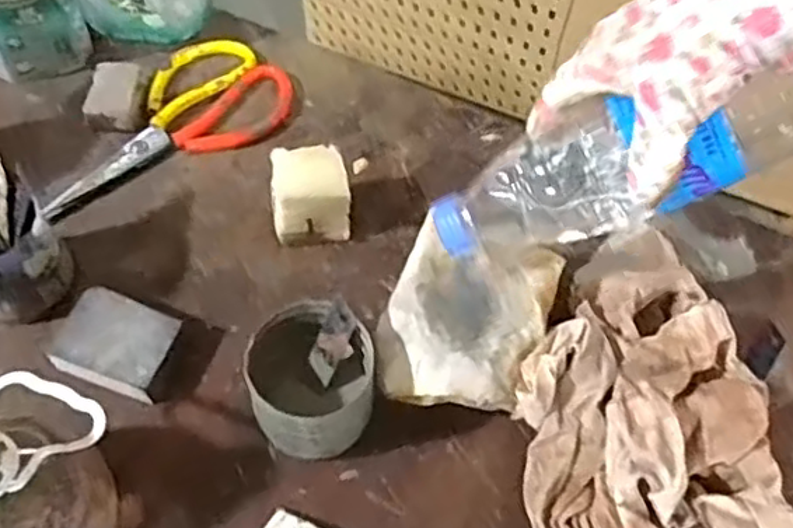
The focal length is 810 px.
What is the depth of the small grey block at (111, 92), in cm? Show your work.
Opposite edges: (115, 61), (115, 132)
Actual size ≈ 5.4 cm
Size in the image = 132 - 61 = 71 px
Depth = focal length × actual size / size in the image = 810 × 5.4 / 71 = 61.6 cm
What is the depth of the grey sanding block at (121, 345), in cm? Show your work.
Opposite edges: (54, 322), (163, 364)
Actual size ≈ 7.4 cm
Size in the image = √((163 - 54)² + (364 - 322)²) = 117 px
Depth = focal length × actual size / size in the image = 810 × 7.4 / 117 = 51.2 cm
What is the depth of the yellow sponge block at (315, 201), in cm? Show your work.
Opposite edges: (311, 145), (311, 242)
Actual size ≈ 6.7 cm
Size in the image = 242 - 145 = 97 px
Depth = focal length × actual size / size in the image = 810 × 6.7 / 97 = 55.9 cm
